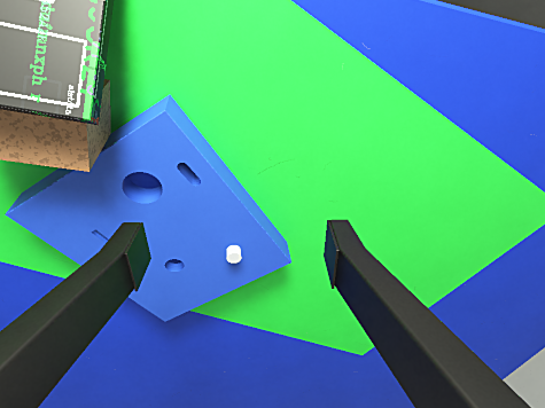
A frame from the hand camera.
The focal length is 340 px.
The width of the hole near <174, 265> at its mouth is 1.5 cm.
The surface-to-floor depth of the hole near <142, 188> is 1.7 cm.
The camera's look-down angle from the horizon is 51 deg.
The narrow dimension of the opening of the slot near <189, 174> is 0.7 cm.
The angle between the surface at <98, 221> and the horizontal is 0 deg.
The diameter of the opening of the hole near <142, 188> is 2.5 cm.
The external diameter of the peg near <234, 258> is 1.1 cm.
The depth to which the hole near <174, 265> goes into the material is 0.9 cm.
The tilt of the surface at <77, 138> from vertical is 90 deg.
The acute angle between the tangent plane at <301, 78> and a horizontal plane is 0 deg.
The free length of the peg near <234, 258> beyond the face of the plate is 0.8 cm.
